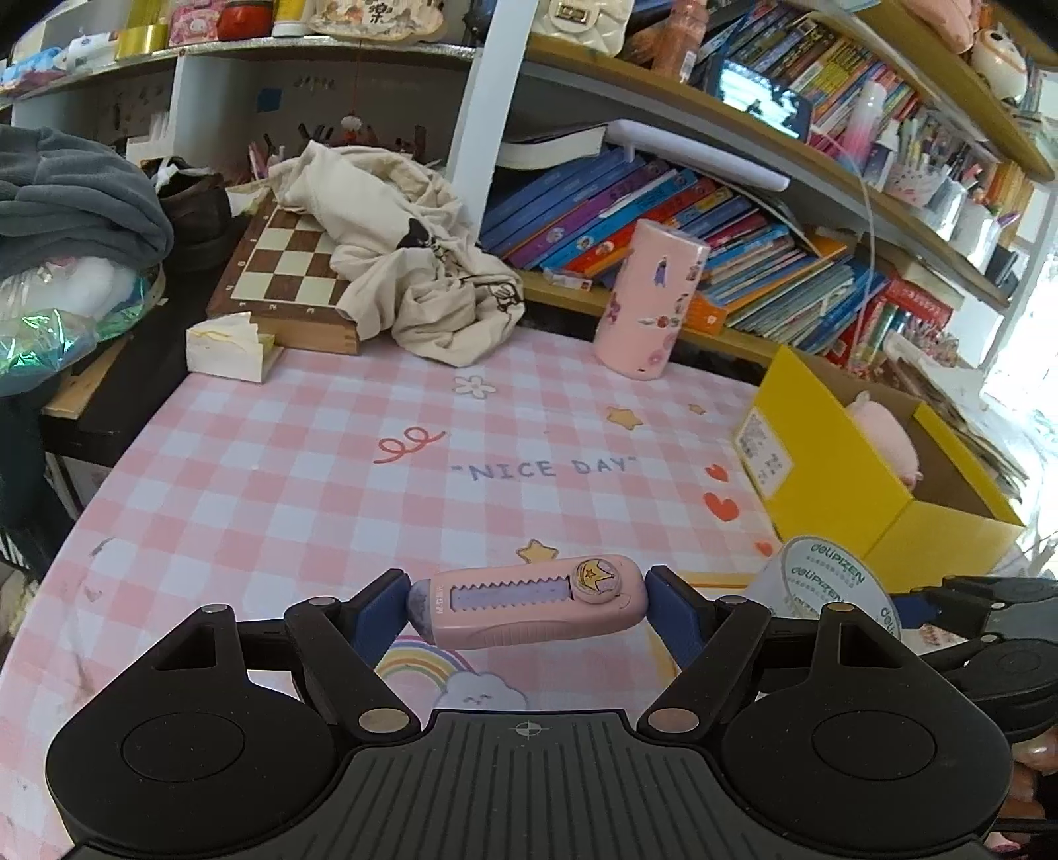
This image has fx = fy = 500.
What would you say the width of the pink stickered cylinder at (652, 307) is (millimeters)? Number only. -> 84
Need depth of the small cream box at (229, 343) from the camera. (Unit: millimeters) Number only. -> 337
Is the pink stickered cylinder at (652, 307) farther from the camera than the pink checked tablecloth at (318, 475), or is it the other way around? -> pink stickered cylinder
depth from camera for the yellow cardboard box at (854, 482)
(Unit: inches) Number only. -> 11.8
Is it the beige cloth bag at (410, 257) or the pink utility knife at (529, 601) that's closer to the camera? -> pink utility knife
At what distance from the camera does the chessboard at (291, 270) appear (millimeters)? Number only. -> 389
